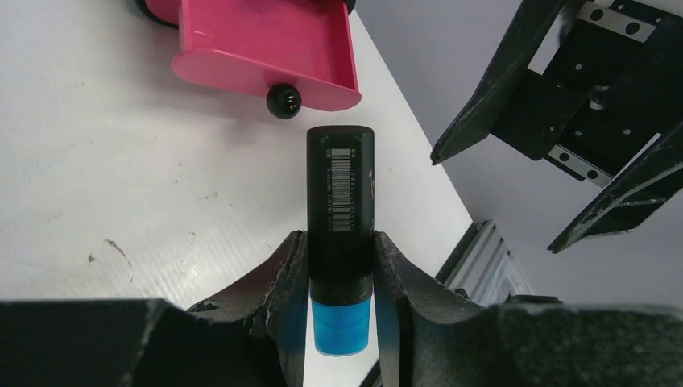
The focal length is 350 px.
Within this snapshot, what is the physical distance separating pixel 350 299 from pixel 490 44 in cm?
56.4

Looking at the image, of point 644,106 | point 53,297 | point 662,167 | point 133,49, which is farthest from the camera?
point 133,49

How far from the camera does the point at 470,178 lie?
26.32 inches

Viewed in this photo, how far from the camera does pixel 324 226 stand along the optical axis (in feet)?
0.428

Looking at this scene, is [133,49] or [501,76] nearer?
[501,76]

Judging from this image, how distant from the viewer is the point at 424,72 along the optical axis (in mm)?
638

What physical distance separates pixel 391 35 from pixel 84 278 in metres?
0.603

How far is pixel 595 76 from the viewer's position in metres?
0.216

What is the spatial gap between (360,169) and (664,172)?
16.0 cm

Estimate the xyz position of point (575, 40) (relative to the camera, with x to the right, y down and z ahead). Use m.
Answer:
(0.144, -0.099, 0.218)

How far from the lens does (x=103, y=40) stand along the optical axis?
0.952 feet

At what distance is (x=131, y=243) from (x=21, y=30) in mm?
175

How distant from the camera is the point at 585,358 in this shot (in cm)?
3.0

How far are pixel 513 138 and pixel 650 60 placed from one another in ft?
0.275

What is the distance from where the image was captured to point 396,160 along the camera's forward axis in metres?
0.526

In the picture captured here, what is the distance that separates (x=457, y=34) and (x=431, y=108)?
5.19 inches

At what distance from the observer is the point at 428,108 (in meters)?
0.660

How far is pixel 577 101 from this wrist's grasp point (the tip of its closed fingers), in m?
0.182

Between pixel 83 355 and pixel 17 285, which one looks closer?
pixel 83 355

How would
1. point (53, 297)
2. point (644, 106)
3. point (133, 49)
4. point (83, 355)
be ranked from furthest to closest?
point (133, 49) → point (53, 297) → point (644, 106) → point (83, 355)

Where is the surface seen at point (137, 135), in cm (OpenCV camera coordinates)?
(-17.2, -5.0, 28.4)

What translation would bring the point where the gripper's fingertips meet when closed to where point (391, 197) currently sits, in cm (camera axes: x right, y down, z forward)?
(6.3, -1.9, 33.9)

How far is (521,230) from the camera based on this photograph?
0.651 m

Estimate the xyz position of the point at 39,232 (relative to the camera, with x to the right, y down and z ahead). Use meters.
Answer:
(-0.199, 0.023, 0.223)

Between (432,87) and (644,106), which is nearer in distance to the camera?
(644,106)

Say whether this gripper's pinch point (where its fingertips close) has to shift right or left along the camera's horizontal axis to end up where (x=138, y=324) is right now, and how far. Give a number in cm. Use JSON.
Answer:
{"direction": "left", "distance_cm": 1.8}

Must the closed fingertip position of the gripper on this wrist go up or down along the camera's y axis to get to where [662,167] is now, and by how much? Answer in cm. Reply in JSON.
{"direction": "up", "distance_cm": 3.3}
